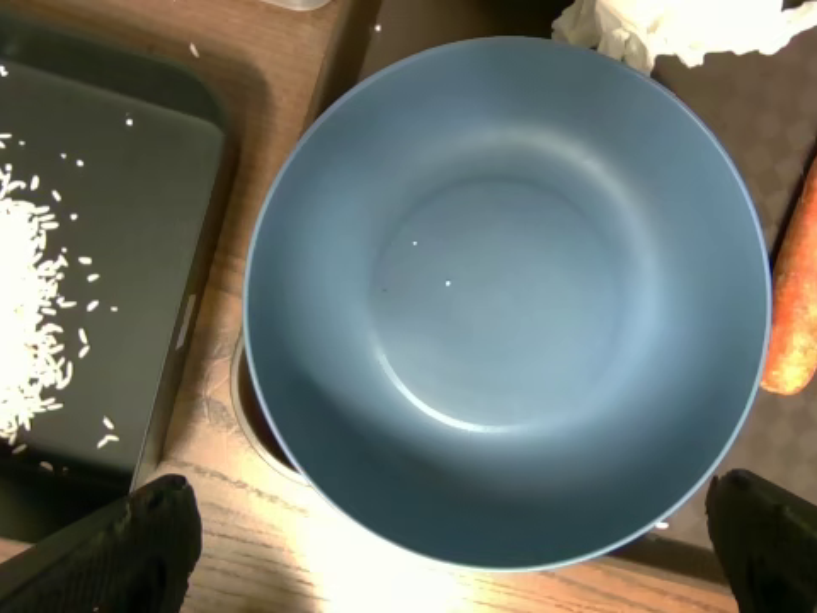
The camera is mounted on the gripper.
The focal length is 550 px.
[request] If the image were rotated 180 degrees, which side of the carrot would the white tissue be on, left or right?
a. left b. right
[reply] b
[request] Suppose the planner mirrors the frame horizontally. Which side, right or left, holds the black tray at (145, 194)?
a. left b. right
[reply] b
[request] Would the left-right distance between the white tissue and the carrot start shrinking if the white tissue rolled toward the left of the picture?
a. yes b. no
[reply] b
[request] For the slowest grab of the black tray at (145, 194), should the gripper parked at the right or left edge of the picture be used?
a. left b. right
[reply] b
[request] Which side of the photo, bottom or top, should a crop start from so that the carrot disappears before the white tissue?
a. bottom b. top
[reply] a
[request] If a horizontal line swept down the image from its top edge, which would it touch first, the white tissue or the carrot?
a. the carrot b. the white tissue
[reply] b
